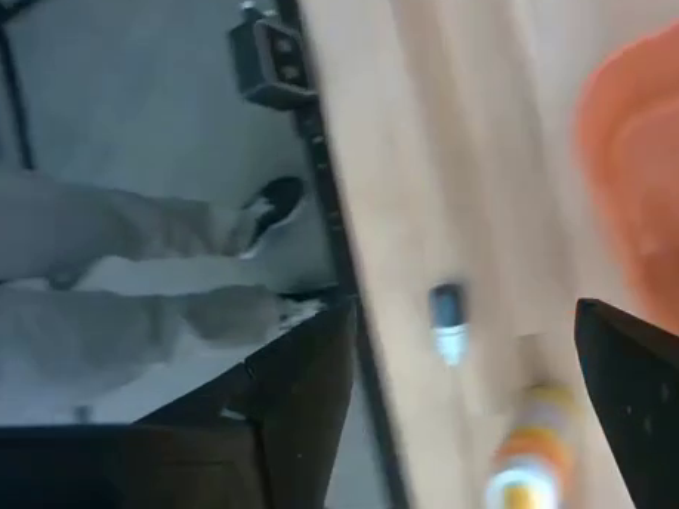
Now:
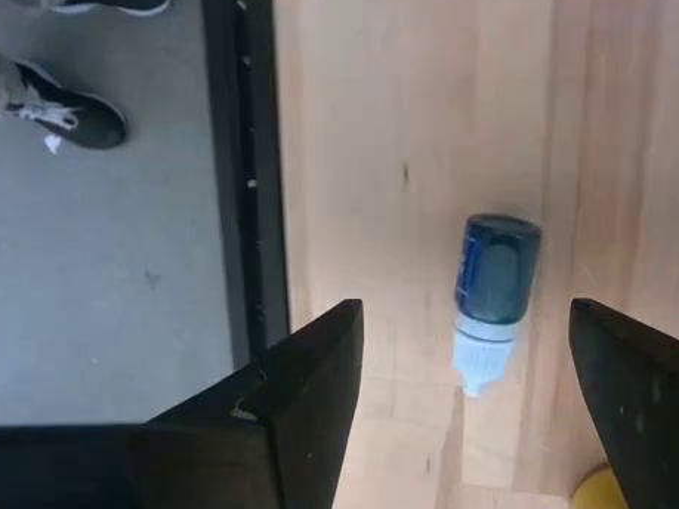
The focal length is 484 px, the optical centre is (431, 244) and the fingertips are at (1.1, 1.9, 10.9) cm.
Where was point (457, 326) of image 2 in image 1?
[435, 333]
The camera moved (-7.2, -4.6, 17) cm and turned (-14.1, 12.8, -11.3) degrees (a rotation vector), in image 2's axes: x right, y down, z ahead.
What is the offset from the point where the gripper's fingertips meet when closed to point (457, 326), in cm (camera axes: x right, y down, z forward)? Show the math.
Same point in image 1: (435, 333)
Lens distortion: small
Corrected for the turn = (435, 333) rotated by (14.1, -12.8, 11.3) degrees = (320, 202)
Parallax in x = 320 - 457 = -137 px
Pixels from centre = 320 - 431 = -111 px
Depth = (focal length * move right - pixels from centre * move ahead) / parallax = (484 * (-7.2) - (-111) * 17) / (-137) = (-3484.8 - (-1887)) / (-137) = -1597.8 / (-137) = 11.7 cm
Right of the camera = (x - centre x) * depth / focal length = (457 - 431) * 11.7 / 484 = 0.6 cm
Down from the camera = (y - centre y) * depth / focal length = (326 - 244) * 11.7 / 484 = 2.0 cm
From the fingertips = (right, down, depth) - fingertips = (0.6, 2.0, 11.7) - (1.1, 1.9, 10.9) = (-0.5, 0.1, 0.8) cm
Is that point where the fingertips would close? maybe
